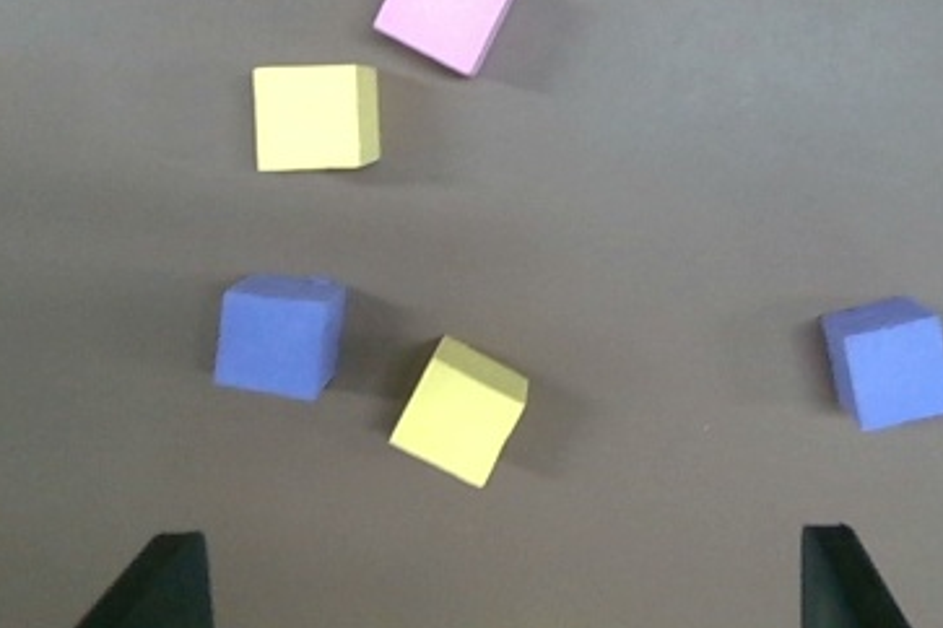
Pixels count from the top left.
Question: How far are the pincers' tips from the yellow block at 468,403, in mm?
Answer: about 445 millimeters

